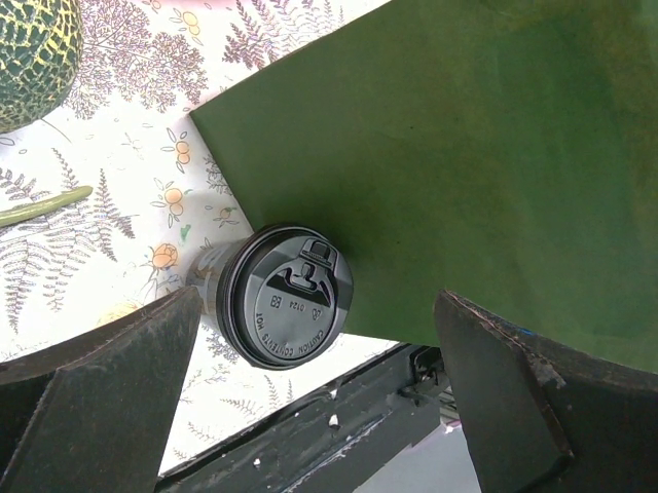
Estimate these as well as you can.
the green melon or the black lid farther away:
The black lid.
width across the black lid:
81 mm.
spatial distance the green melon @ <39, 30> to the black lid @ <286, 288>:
160 mm.
